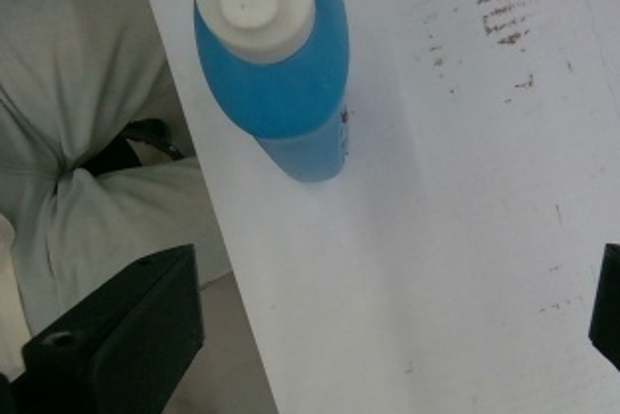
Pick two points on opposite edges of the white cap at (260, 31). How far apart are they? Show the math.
Actual size: about 2.7 cm
Opposite edges: (212, 31), (310, 31)
Apparent size = 310 - 212 = 98 px
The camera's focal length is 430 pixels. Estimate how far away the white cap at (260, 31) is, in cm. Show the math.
Distance = focal length * actual size / apparent size = 430 * 2.7 / 98 = 11.8 cm
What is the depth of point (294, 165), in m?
0.219
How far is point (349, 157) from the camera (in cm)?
31.1
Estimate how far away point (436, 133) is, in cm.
31.1
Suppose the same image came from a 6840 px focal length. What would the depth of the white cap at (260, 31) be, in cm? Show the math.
Distance = focal length * actual size / apparent size = 6840 * 2.7 / 98 = 188.4 cm
